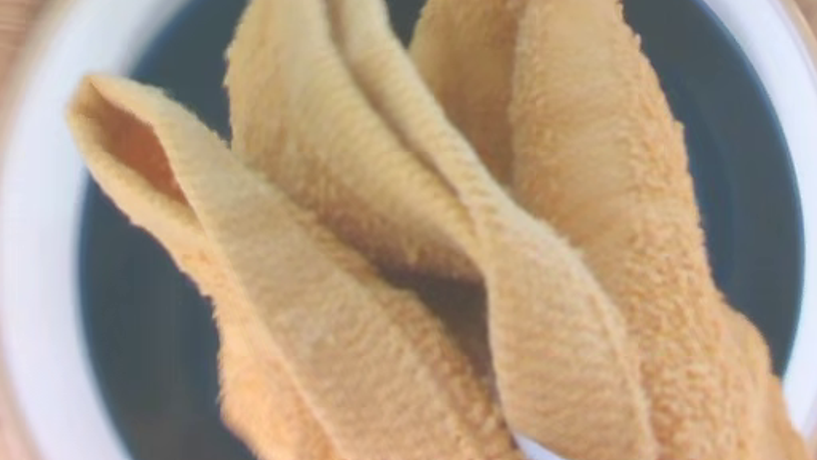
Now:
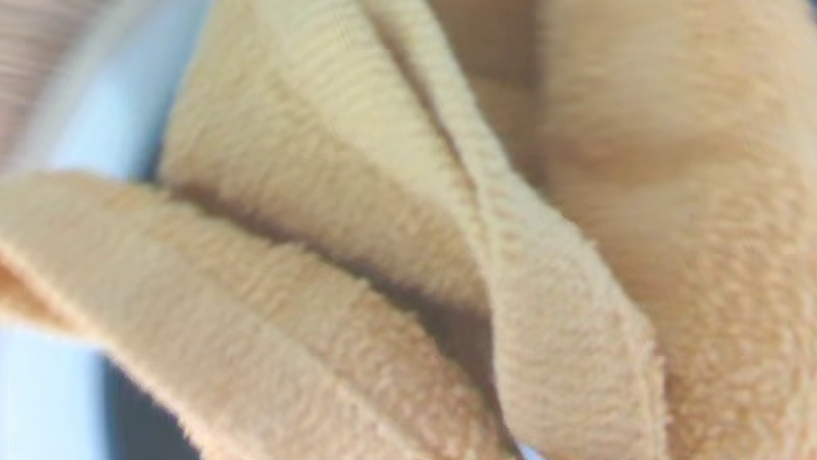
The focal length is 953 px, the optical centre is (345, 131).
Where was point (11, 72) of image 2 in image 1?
[11, 31]
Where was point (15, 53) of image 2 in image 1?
[13, 17]
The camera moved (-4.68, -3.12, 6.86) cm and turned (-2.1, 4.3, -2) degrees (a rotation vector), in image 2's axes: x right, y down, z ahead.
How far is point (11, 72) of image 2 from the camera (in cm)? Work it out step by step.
Same point in image 1: (11, 31)
Lens distortion: small
Corrected for the turn = (11, 31) rotated by (2.1, -4.3, 2) degrees = (-69, -21)
Shift in y = -21 - 72 = -93 px
Pixels from centre = -21 - 131 = -152 px
Depth = (focal length * move down - pixels from centre * move ahead) / shift = (953 * (-3.12) - (-152) * 6.86) / (-93) = (-2973.36 - (-1042.72)) / (-93) = -1930.64 / (-93) = 20.8 cm
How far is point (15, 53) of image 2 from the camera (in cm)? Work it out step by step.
Same point in image 1: (13, 17)
Lens distortion: small
Corrected for the turn = (13, 17) rotated by (2.1, -4.3, 2) degrees = (-67, -36)
Shift in y = -36 - 53 = -89 px
Pixels from centre = -36 - 131 = -167 px
Depth = (focal length * move down - pixels from centre * move ahead) / shift = (953 * (-3.12) - (-167) * 6.86) / (-89) = (-2973.36 - (-1145.62)) / (-89) = -1827.74 / (-89) = 20.5 cm
